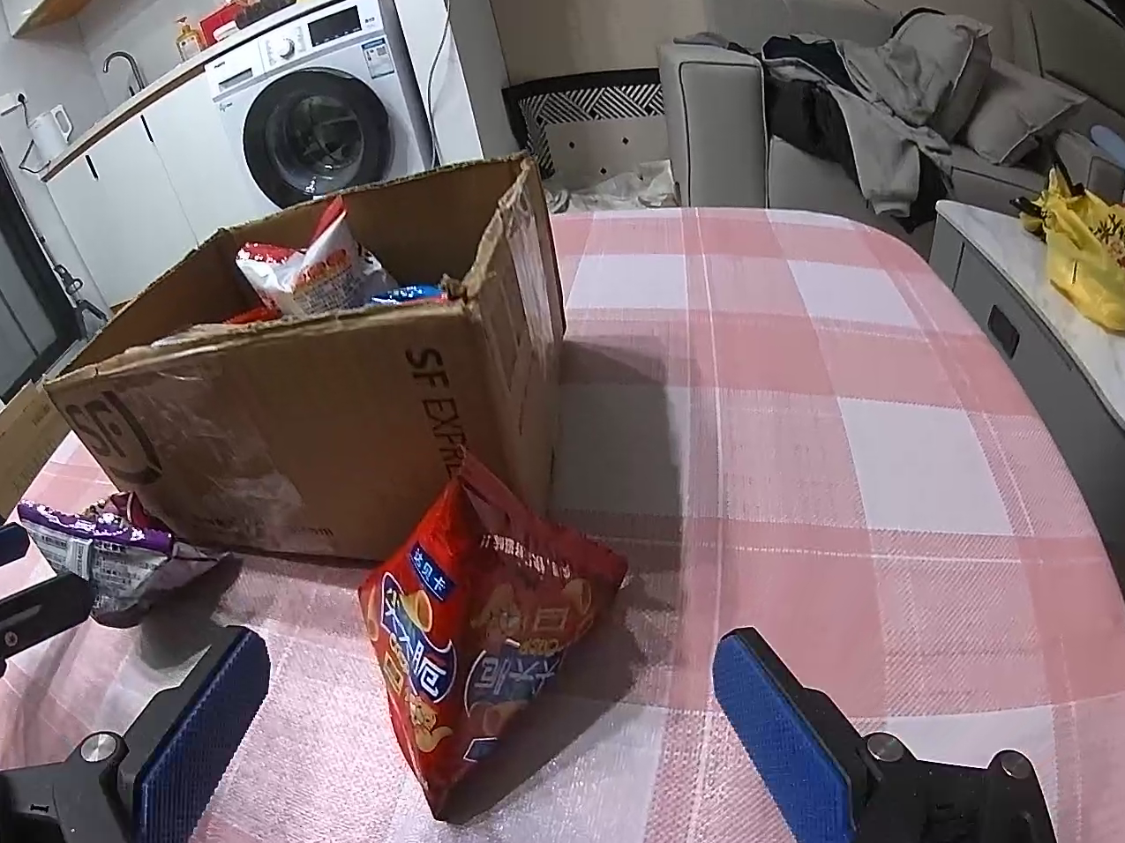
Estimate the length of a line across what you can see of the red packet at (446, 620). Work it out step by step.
Real span ≈ 6.7 cm
Endpoints: (378, 567), (537, 693)
Apparent span = √((537 − 378)² + (693 − 567)²) = 203 px
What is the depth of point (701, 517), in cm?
22.4
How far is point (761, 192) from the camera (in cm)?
117.8
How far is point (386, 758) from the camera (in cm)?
18.0
